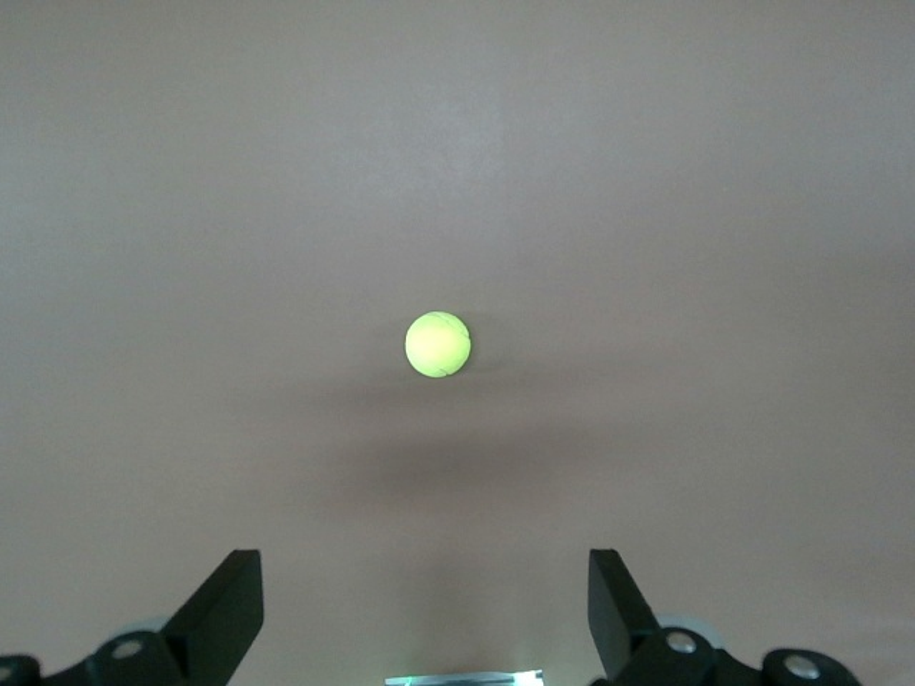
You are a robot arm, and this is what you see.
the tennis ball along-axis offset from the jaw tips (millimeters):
380
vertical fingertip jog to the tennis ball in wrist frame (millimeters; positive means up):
+32
